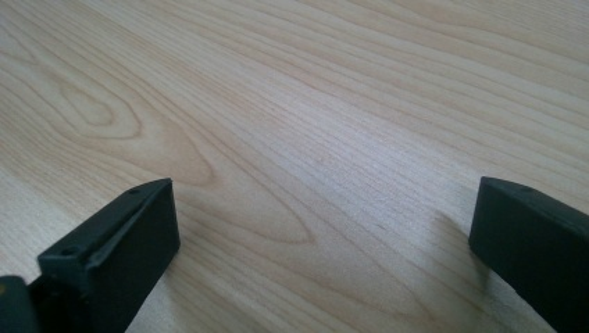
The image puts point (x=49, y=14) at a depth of 0.15 meters.
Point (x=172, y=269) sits 0.09 meters from the camera.
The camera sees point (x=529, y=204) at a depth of 0.07 meters.
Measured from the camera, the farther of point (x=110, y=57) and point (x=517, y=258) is point (x=110, y=57).
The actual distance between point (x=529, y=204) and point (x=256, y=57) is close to 0.11 meters.
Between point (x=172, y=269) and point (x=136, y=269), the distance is 0.03 meters.
